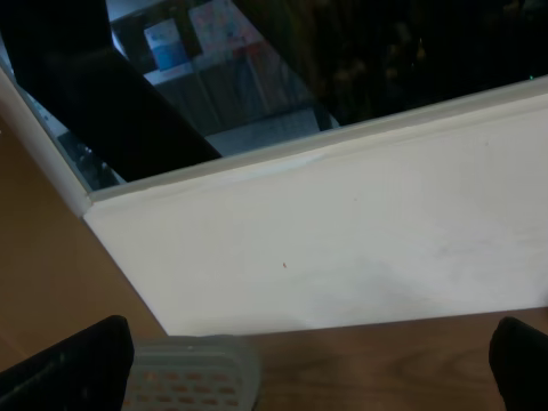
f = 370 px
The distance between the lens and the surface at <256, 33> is 0.530 m.
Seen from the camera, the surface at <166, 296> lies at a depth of 0.793 m.
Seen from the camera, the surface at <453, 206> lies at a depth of 0.538 m.
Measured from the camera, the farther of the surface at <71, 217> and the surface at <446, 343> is the surface at <71, 217>.
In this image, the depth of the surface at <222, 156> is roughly 0.646 m.
